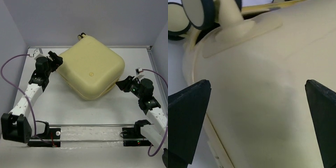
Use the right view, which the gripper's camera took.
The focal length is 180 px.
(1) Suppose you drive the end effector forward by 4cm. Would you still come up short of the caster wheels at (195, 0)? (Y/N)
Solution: Y.
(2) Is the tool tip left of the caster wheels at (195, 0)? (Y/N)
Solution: N.
